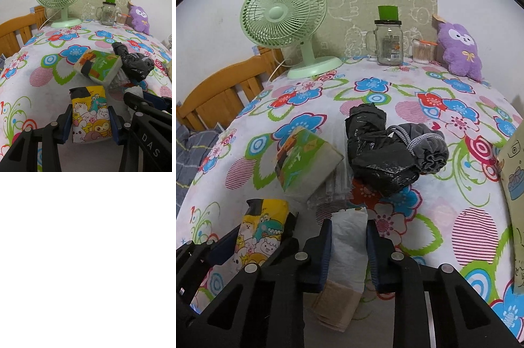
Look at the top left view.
> Which of the yellow cartoon tissue pack at (90, 113) or the purple plush at (140, 19) is the shorter distance from the camera? Answer in a sentence.
Measured from the camera, the closer of the yellow cartoon tissue pack at (90, 113) and the purple plush at (140, 19) is the yellow cartoon tissue pack.
> distance from the purple plush at (140, 19) to the yellow cartoon tissue pack at (90, 113)? Answer in a sentence.
The actual distance between the purple plush at (140, 19) and the yellow cartoon tissue pack at (90, 113) is close to 592 mm.
> Tell me if the yellow cartoon tissue pack at (90, 113) would slide into a 86 mm opening without touching the sides.
yes
> Please report the distance between the lens and the green tissue pack at (99, 68). Answer in a sentence.
From the viewpoint of this photo, the green tissue pack at (99, 68) is 134 mm away.
